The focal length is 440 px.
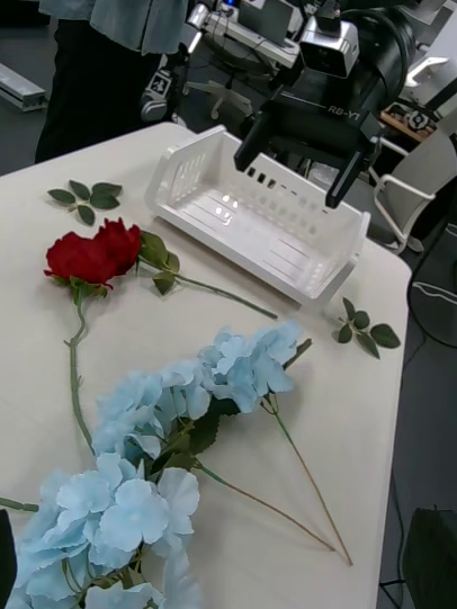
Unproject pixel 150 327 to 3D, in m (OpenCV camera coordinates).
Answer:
(-0.106, 0.031, 0.596)

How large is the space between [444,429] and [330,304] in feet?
4.620

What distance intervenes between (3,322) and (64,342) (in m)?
0.073

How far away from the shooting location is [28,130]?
7.564 feet

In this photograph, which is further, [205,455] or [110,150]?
[110,150]

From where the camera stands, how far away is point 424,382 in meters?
2.103

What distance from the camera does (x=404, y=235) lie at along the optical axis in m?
1.971

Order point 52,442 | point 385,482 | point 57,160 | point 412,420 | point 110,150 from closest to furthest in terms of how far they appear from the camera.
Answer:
1. point 52,442
2. point 385,482
3. point 57,160
4. point 110,150
5. point 412,420

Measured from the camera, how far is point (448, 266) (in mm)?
3268

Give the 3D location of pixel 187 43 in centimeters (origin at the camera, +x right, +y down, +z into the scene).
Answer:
(-18.2, -115.5, 192.8)

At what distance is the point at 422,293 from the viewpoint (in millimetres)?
2774

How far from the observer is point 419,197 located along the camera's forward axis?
5.913ft

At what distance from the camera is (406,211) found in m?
1.895

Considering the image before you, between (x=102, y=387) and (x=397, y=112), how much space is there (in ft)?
9.551

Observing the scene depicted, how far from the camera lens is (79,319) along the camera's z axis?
0.555m

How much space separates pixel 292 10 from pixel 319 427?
289.8 centimetres

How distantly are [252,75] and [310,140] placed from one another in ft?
11.891

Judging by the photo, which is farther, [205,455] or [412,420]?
[412,420]

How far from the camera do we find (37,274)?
0.580m

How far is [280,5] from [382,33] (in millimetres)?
2782

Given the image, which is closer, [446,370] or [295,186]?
[295,186]

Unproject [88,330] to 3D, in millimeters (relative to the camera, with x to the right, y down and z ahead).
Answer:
(-176, 33, 547)

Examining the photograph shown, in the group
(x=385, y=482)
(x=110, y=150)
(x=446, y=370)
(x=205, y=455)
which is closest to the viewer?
(x=205, y=455)
